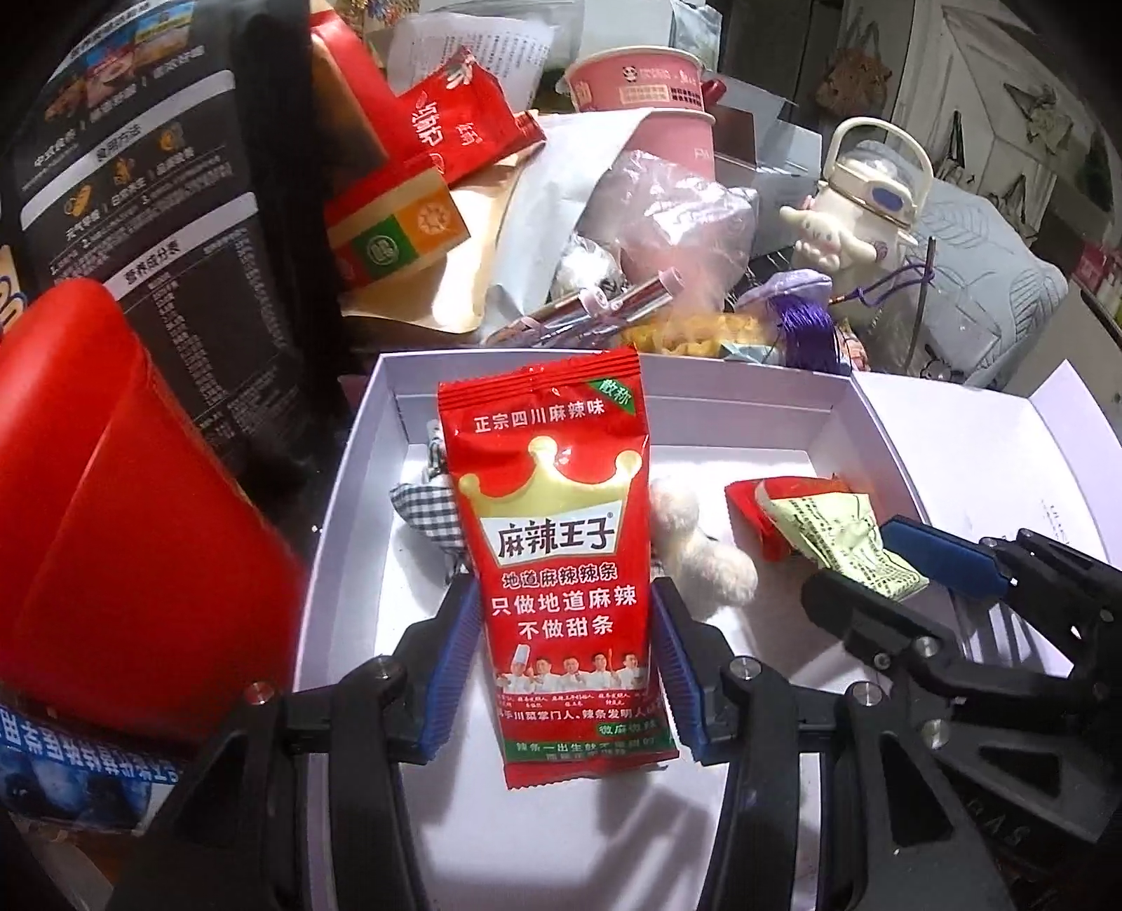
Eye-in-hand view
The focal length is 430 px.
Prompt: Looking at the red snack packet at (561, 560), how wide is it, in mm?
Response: roughly 47 mm

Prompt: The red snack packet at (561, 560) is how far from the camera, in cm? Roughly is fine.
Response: Close to 11 cm.

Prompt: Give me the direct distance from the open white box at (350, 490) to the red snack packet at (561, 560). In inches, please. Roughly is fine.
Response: About 3 in apart.

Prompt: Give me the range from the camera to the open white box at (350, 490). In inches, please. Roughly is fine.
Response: 5 in.

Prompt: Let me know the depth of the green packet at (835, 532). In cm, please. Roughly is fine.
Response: Looks like 12 cm.

